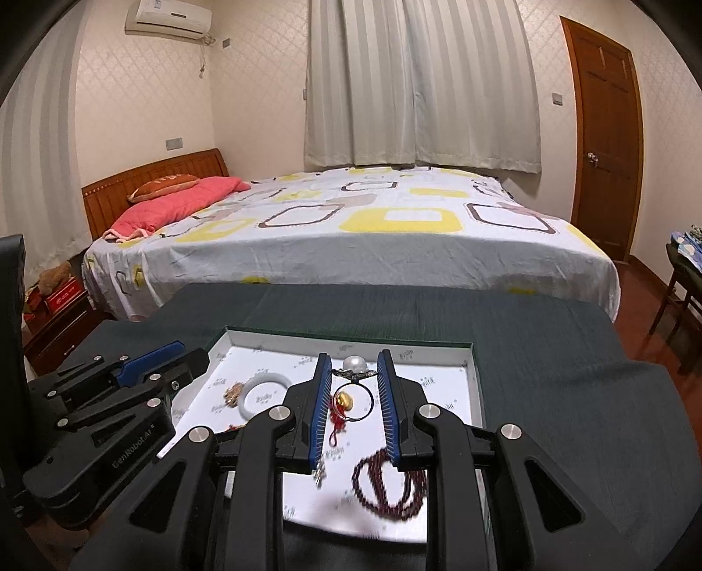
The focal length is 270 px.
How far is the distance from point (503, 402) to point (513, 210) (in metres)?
0.62

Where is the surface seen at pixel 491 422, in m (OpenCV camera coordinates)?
(0.137, 0.128, 0.223)

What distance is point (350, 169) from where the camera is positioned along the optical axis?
165.6 cm

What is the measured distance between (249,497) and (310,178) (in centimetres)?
166.5

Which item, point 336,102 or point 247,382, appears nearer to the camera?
point 247,382

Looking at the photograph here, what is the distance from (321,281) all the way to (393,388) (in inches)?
18.49

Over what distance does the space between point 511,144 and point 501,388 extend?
1.77 m

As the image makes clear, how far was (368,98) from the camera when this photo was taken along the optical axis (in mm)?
1427

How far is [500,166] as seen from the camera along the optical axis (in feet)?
4.74

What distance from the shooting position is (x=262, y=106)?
165.1cm

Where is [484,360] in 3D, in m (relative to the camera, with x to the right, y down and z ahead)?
(0.163, 0.083, 0.304)

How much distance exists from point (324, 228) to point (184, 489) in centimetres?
56.8

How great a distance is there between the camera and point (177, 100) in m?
1.33

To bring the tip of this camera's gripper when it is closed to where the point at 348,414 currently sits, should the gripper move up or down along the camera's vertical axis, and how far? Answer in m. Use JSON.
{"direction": "down", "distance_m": 0.086}

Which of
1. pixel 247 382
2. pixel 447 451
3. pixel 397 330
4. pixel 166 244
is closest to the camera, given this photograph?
pixel 447 451

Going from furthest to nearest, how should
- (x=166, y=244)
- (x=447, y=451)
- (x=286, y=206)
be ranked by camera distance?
(x=286, y=206), (x=166, y=244), (x=447, y=451)

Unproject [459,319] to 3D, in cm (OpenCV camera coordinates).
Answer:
(16.3, 3.8, 39.5)

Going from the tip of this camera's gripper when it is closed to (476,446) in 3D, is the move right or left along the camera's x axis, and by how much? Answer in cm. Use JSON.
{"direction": "right", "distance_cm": 3.5}

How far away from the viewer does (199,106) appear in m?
1.57

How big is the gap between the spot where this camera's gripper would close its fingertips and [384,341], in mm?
177

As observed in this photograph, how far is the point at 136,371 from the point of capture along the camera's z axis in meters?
0.12

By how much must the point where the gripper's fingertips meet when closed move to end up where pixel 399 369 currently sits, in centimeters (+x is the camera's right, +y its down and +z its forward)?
(5.2, 5.0, 17.4)

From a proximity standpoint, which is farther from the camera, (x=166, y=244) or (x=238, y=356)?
(x=166, y=244)

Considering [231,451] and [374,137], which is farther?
[374,137]

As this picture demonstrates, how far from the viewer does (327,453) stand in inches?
8.62

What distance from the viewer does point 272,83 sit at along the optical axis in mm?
1536

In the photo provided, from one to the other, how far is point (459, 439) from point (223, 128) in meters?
2.54
